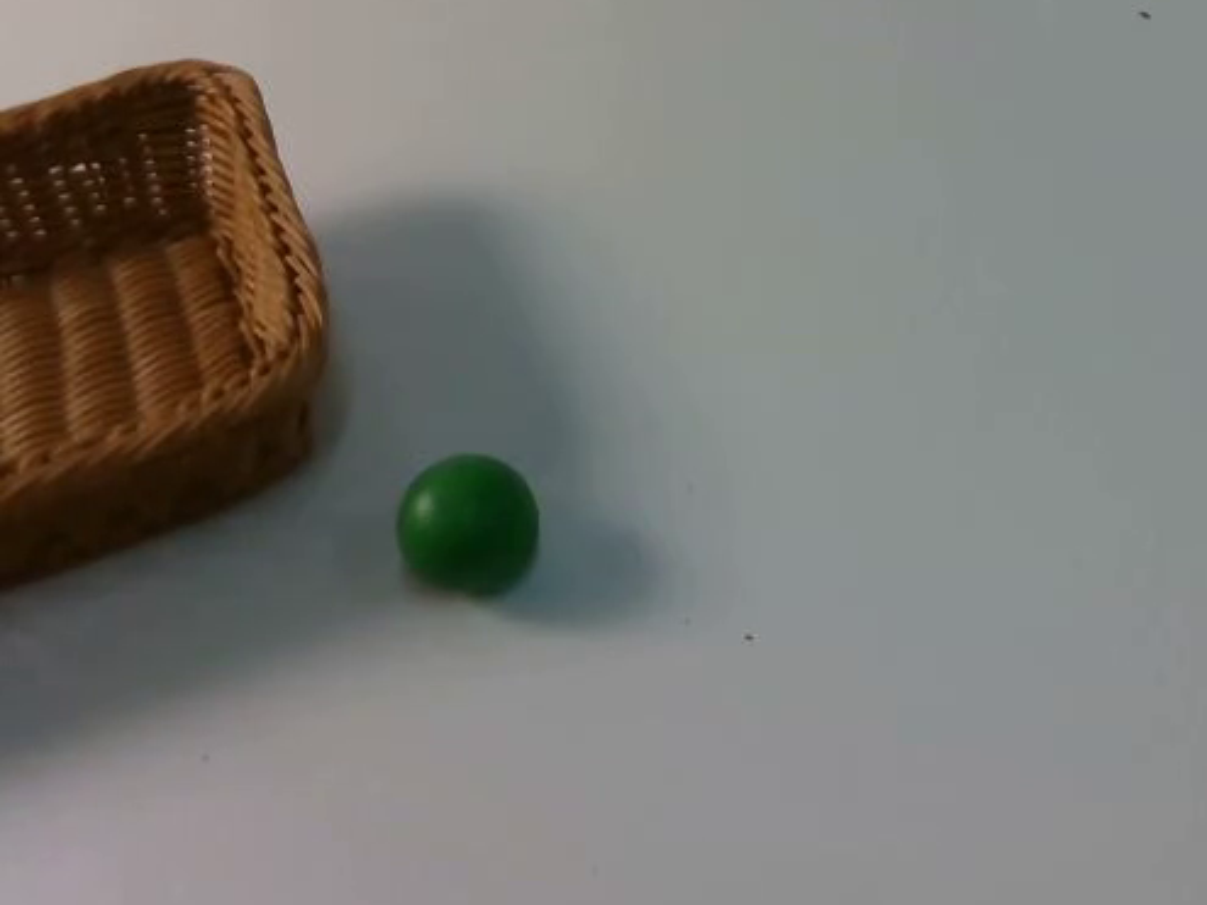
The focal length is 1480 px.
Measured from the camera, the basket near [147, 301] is 57.2 cm away.
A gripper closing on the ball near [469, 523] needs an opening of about 4.4 cm.
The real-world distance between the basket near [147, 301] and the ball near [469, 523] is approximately 20.2 cm.
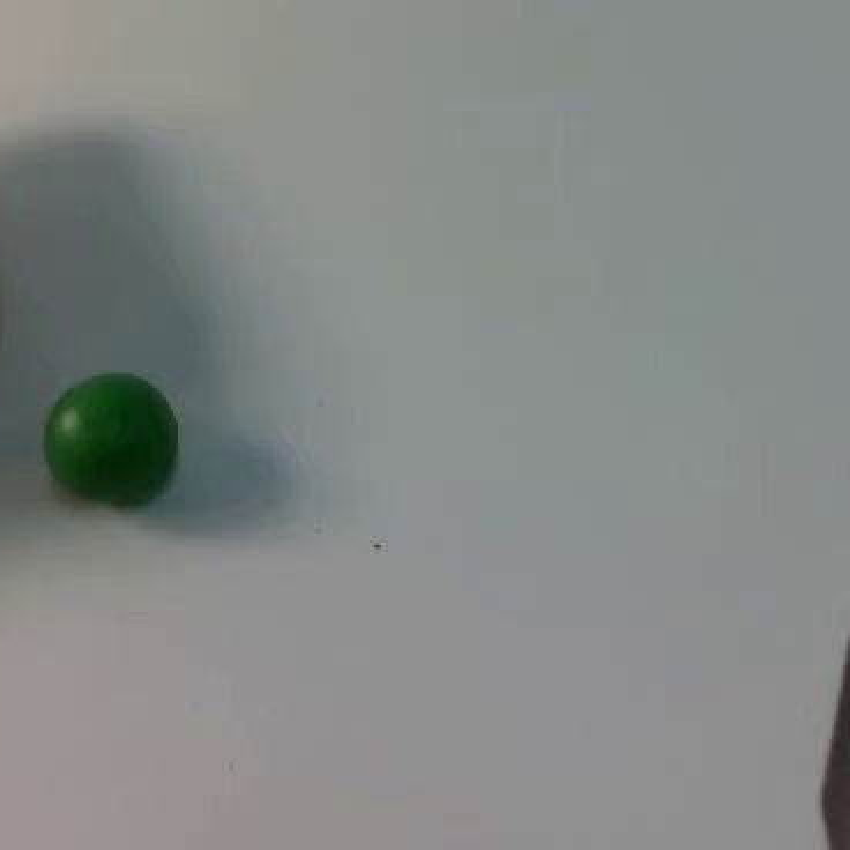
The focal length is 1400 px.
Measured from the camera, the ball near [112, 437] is 45.7 cm away.
